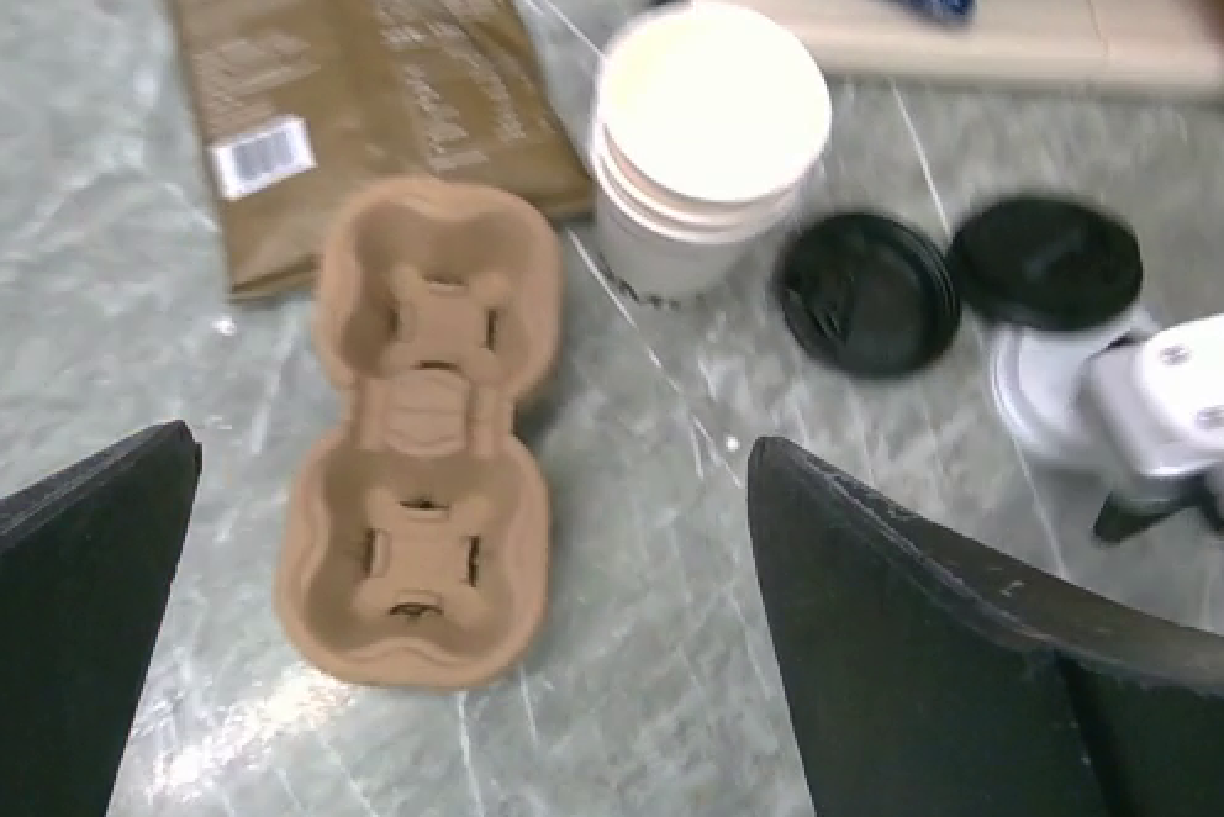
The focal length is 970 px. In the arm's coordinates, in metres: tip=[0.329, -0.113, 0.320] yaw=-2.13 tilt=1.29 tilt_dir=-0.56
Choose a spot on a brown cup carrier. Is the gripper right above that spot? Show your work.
Brown cup carrier: at (413, 571)
Going straight down, the gripper lands at: (484, 636)
Offset right in the picture ≈ -0.032 m
Offset up in the picture ≈ 0.031 m
Picture right, in the arm's axes = (cos(yaw), sin(yaw)) = (cos(-2.13), sin(-2.13)) = (-0.531, -0.848)
Picture up, in the arm's axes = (-sin(yaw), cos(yaw)) = (0.848, -0.531)
Move = offset right · picture right + offset up · picture up = -0.032 · (-0.531, -0.848) + 0.031 · (0.848, -0.531) = (0.043, 0.011) m
Goal = tip + move = (0.329, -0.113) + (0.043, 0.011) = (0.372, -0.102) m
Length of the move = √(0.043² + 0.011²) = 0.044 m
Lined up (within 0.02 m)? 0.044 ≥ 0.02, so no
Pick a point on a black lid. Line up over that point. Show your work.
Black lid: at (862, 287)
Going straight down, the gripper lands at: (484, 636)
Offset right in the picture ≈ 0.187 m
Offset up in the picture ≈ 0.180 m
Picture right, in the arm's axes = (cos(yaw), sin(yaw)) = (cos(-2.13), sin(-2.13)) = (-0.531, -0.848)
Picture up, in the arm's axes = (-sin(yaw), cos(yaw)) = (0.848, -0.531)
Move = offset right · picture right + offset up · picture up = 0.187 · (-0.531, -0.848) + 0.180 · (0.848, -0.531) = (0.053, -0.254) m
Goal = tip + move = (0.329, -0.113) + (0.053, -0.254) = (0.382, -0.367) m
Length of the move = √(0.053² + (-0.254)²) = 0.259 m
Lined up before the move (within 0.02 m)? 0.259 ≥ 0.02, so no
